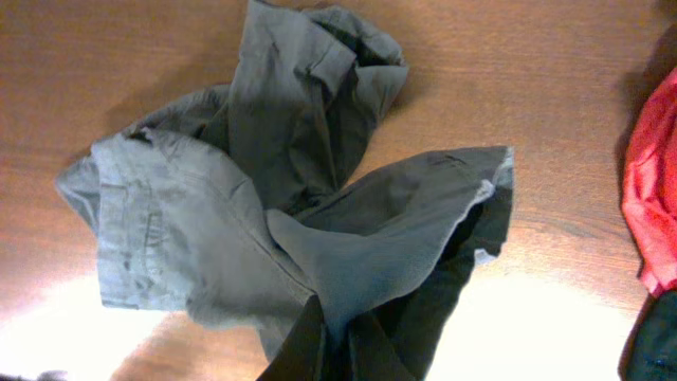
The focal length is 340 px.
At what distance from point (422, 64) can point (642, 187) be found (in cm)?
27.2

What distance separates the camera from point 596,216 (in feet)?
1.26

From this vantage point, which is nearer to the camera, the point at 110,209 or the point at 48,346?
the point at 110,209

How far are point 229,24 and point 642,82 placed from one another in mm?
495

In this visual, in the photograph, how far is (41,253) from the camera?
1.648ft

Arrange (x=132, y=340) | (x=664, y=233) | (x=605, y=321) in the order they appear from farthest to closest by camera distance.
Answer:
(x=132, y=340), (x=605, y=321), (x=664, y=233)

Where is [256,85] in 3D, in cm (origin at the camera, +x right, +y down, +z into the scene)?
(-9.5, -12.6, 41.5)

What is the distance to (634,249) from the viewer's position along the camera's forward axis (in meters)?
0.38

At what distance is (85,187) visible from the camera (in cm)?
45.8

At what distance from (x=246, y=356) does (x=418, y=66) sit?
0.43 metres

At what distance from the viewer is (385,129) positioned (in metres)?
0.42

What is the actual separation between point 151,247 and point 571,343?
0.51 meters

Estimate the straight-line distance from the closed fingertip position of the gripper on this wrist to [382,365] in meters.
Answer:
0.04

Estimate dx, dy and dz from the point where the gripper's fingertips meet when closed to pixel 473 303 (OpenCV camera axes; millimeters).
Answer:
(165, 101, 312)

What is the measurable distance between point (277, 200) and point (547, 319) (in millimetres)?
345

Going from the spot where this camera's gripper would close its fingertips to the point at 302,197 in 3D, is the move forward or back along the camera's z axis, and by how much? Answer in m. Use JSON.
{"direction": "forward", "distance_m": 0.320}

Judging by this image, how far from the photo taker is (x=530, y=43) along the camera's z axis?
39.2cm

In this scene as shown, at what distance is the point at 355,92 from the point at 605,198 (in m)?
0.30

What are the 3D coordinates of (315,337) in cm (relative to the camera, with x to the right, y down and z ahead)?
(-0.4, 2.9, 6.8)

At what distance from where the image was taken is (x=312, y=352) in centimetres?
6.2

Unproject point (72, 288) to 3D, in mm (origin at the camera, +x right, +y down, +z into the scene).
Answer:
(-383, 144, 495)

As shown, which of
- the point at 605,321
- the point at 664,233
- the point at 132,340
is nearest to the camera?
the point at 664,233

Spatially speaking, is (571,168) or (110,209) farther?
(110,209)

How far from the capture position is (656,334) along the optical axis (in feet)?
1.21

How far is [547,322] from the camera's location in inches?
15.54

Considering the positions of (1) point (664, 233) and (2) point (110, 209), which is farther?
(2) point (110, 209)

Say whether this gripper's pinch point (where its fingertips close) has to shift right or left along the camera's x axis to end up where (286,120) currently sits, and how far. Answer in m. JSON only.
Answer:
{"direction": "left", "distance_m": 0.059}
